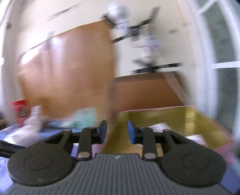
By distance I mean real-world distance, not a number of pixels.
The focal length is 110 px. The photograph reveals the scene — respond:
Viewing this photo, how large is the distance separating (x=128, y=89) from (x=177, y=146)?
44.9 centimetres

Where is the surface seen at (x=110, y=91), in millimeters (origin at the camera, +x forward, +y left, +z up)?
(526, 32, 26)

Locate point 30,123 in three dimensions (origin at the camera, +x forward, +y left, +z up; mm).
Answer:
(462, 471, -147)

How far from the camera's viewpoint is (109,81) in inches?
21.17

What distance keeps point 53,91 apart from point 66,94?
10.5cm

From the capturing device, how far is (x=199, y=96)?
46.5 cm

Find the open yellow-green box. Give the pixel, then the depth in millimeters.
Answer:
[187, 118], 415 millimeters

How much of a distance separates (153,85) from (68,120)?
489 millimetres

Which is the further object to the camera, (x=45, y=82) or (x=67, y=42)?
(x=45, y=82)

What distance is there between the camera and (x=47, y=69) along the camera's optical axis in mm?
578

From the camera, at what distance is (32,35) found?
566 mm

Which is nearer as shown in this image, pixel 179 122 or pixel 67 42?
pixel 179 122

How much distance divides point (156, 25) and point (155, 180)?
60.9 cm

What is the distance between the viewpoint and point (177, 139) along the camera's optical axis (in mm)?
73

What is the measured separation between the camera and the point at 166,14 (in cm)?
43.9

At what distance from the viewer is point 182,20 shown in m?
0.430

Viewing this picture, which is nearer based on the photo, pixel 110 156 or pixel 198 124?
pixel 110 156

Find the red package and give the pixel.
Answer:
(20,110)

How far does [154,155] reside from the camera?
2.24 inches
